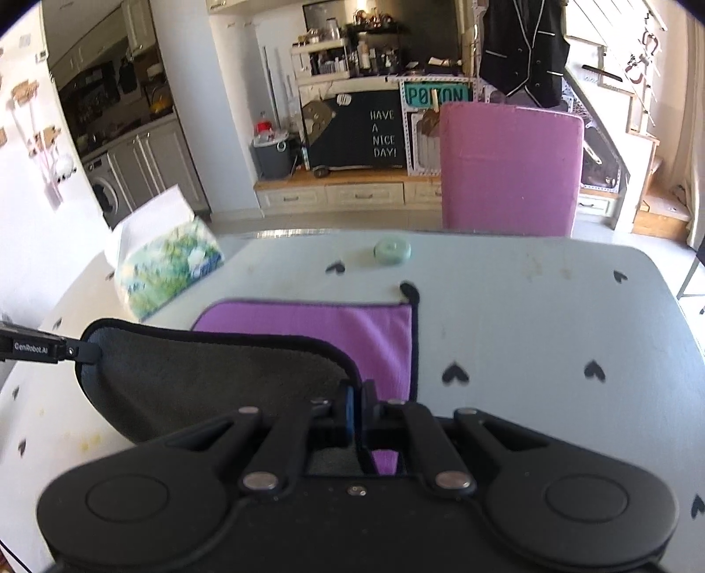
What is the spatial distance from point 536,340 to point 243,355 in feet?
0.98

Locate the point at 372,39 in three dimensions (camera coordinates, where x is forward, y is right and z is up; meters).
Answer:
(1.398, 0.070, 1.497)

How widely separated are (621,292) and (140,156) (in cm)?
283.1

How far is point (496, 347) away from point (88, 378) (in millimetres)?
391

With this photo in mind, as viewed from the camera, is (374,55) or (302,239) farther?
(374,55)

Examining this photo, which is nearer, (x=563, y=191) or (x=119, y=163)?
(x=563, y=191)

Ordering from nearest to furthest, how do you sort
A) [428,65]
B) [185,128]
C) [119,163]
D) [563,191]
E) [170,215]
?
[170,215], [563,191], [428,65], [185,128], [119,163]

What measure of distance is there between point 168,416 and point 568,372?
0.36 m

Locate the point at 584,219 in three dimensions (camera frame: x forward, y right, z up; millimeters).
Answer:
(1734, 1476, 563)

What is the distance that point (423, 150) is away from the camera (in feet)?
5.47

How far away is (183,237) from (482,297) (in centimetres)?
43.2

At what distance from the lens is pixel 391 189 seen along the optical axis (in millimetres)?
1880

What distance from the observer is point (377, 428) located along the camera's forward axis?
0.09 m

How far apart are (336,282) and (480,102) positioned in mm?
1546

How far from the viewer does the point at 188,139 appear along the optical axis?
1.80m

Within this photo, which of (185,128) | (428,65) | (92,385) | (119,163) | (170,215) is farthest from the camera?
(119,163)

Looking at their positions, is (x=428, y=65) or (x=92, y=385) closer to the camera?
(x=92, y=385)

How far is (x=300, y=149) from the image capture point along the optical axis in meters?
2.01

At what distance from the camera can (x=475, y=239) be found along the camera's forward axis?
0.46 meters

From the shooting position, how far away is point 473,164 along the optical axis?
141.6 cm

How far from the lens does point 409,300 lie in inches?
15.35

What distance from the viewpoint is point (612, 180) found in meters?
1.47

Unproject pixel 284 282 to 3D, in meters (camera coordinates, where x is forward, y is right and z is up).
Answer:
(0.447, -0.104, 0.031)
